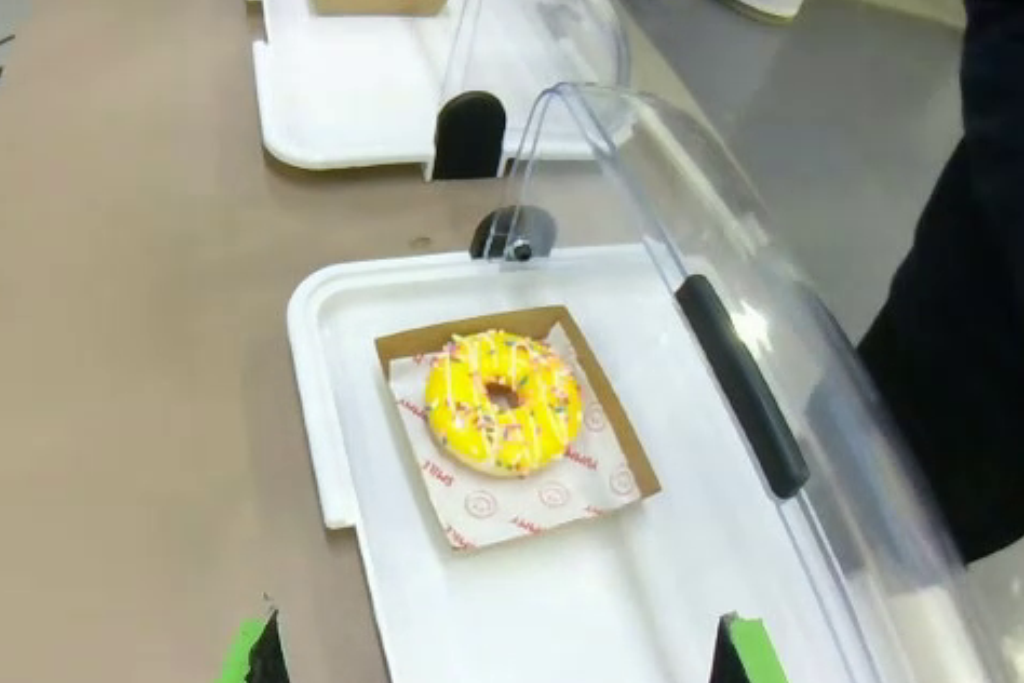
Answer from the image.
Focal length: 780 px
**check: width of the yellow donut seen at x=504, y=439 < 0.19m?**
Yes.

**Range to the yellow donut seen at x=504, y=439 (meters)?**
Approximately 0.438m.

